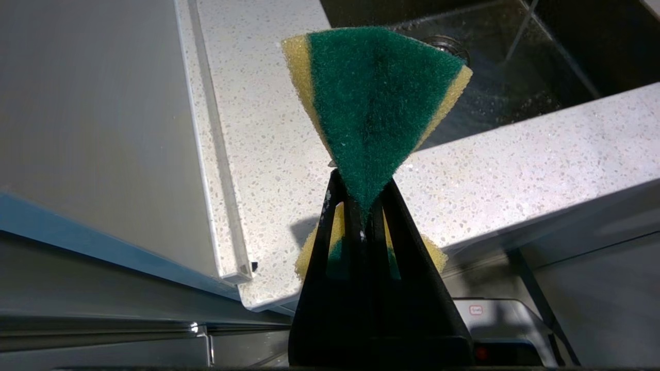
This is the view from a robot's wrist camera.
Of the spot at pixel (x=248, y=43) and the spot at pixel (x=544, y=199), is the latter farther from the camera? no
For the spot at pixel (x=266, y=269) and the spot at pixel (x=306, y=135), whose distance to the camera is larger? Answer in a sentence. The spot at pixel (x=306, y=135), it's more distant.
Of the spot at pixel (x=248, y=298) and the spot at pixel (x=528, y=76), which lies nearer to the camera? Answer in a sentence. The spot at pixel (x=248, y=298) is nearer.
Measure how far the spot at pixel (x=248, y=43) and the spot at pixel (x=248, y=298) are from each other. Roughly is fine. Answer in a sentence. That's roughly 28 cm.
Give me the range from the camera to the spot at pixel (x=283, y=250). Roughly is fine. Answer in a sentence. It's about 30 cm away.
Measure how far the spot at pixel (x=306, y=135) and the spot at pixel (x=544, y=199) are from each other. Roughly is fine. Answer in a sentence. They're about 24 cm apart.
